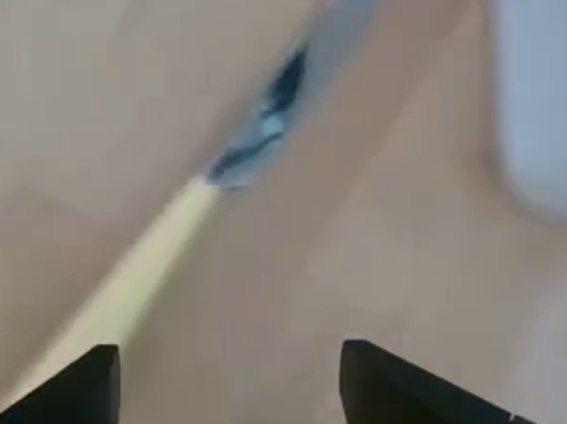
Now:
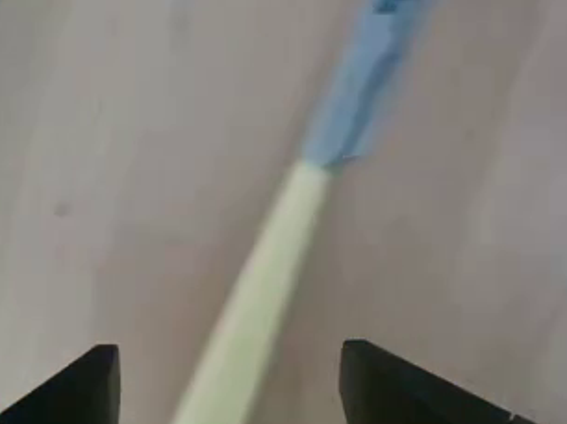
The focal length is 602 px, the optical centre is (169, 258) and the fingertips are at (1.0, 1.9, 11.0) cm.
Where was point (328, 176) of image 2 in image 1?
[219, 195]
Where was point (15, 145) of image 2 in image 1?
out of view
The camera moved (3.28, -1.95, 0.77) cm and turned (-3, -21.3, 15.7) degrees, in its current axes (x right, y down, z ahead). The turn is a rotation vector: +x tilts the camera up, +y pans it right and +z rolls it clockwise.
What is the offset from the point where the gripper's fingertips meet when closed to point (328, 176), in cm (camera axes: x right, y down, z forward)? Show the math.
In image 1: (219, 195)
Lens distortion: small
With the camera's turn undone = (219, 195) rotated by (3, 21.3, -15.7) degrees = (435, 109)
Shift in x = 435 − 328 = 107 px
Pixels from centre = 435 − 169 = 266 px
Depth = (focal length × move right − pixels from centre × move ahead) / shift = (602 × 3.28 − 266 × 0.77) / 107 = (1974.56 − 204.82) / 107 = 1769.74 / 107 = 16.5 cm
Right of the camera = (x − centre x) × depth / focal length = (328 − 169) × 16.5 / 602 = 4.4 cm
Down from the camera = (y − centre y) × depth / focal length = (176 − 258) × 16.5 / 602 = -2.2 cm
Offset = (right, down, depth) − fingertips = (4.4, -2.2, 16.5) − (1.0, 1.9, 11.0) = (3.4, -4.1, 5.5) cm
Is that point where the fingertips would close? no
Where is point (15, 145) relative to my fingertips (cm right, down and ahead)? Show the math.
In image 1: out of view, so can't triangulate
Depth ≈ 18.2 cm
Right of the camera = (x − centre x) × depth / focal length = (15 − 169) × 18.2 / 602 = -4.7 cm
Down from the camera = (y − centre y) × depth / focal length = (145 − 258) × 18.2 / 602 = -3.4 cm
Offset = (right, down, depth) − fingertips = (-4.7, -3.4, 18.2) − (1.0, 1.9, 11.0) = (-5.7, -5.3, 7.2) cm
Is that point where the fingertips would close? no
